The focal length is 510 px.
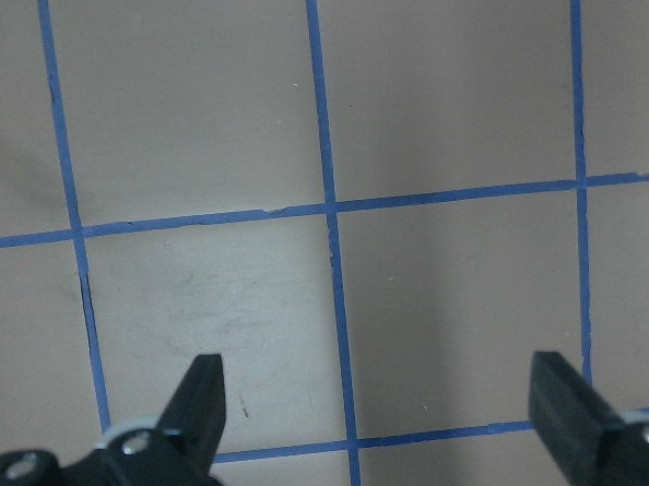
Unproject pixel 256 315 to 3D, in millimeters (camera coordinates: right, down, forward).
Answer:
(-65, 69, 492)

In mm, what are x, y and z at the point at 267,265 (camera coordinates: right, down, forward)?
(-54, 22, 486)

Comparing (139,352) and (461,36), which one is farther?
(139,352)

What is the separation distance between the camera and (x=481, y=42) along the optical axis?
0.459 meters

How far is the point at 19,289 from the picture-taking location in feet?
1.607

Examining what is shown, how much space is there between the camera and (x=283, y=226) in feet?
1.579

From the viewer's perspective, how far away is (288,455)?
20.08 inches

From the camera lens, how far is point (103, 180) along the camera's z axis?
1.564 feet

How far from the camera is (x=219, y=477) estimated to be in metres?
0.513

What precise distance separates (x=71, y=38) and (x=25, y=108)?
0.249 feet

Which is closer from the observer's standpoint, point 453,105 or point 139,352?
point 453,105

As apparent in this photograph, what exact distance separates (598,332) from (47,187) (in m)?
0.542

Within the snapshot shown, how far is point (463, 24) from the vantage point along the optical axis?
1.501ft

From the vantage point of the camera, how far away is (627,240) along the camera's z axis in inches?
18.95

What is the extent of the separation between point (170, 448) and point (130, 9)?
1.496 ft

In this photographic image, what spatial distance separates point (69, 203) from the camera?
0.479m

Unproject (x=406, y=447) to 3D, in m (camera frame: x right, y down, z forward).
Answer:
(0.082, 0.204, 0.508)

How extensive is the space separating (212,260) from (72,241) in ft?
0.429

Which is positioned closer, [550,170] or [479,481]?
[550,170]

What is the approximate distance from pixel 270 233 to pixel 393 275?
0.124 meters

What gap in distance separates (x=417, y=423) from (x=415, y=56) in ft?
1.154
